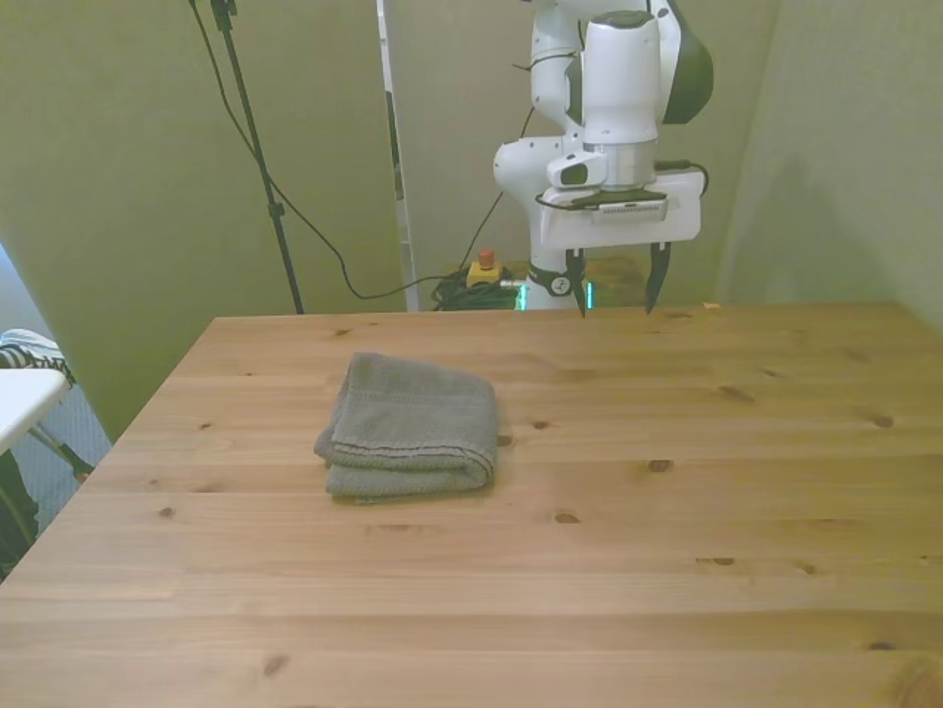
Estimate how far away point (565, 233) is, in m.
0.72
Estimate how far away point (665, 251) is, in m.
0.74
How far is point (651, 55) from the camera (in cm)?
61.5
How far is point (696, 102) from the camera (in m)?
0.71
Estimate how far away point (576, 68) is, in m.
0.69
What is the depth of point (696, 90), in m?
0.70
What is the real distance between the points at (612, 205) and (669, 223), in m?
0.07
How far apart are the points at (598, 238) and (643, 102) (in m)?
0.16
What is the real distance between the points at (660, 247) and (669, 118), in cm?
16.0
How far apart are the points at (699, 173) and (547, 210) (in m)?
0.19
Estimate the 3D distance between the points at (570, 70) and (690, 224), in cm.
23.5
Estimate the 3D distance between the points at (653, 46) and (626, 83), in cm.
4.5
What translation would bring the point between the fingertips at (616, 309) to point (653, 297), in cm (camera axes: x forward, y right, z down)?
-2.1, 4.3, -1.4
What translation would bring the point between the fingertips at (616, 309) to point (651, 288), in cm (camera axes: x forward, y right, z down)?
-2.7, 3.9, -2.5
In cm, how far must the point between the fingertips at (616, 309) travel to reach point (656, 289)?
5.7
